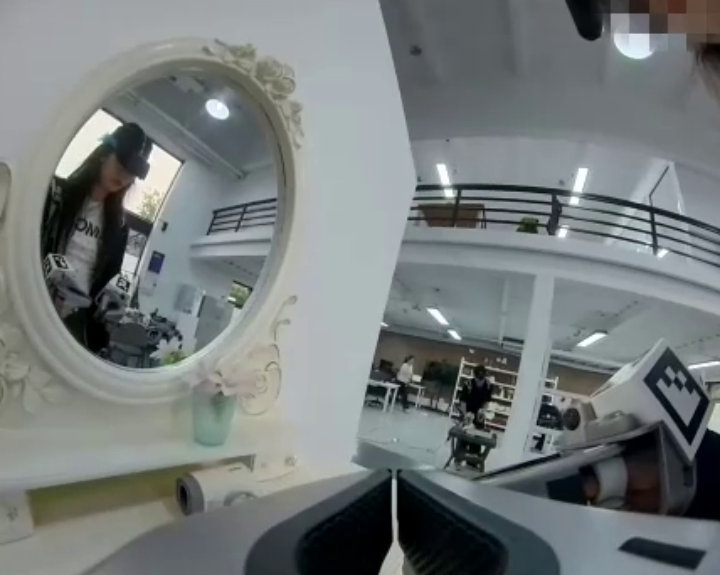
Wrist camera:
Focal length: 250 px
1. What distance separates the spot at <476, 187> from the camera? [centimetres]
337.7
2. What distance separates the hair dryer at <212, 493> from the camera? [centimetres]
27.8
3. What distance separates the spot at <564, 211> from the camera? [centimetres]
298.3
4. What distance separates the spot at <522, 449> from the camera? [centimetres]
183.5
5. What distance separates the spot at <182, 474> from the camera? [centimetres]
29.4
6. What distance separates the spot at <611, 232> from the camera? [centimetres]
262.5
